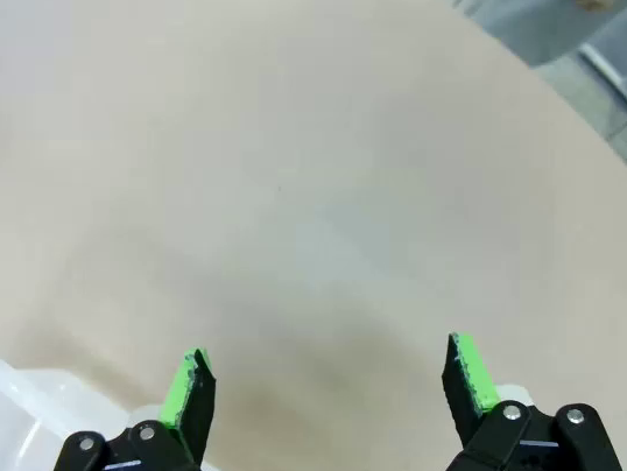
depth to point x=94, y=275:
22.5 centimeters.
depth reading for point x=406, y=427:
23.4 centimeters.
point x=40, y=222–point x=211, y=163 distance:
11.6 centimeters.
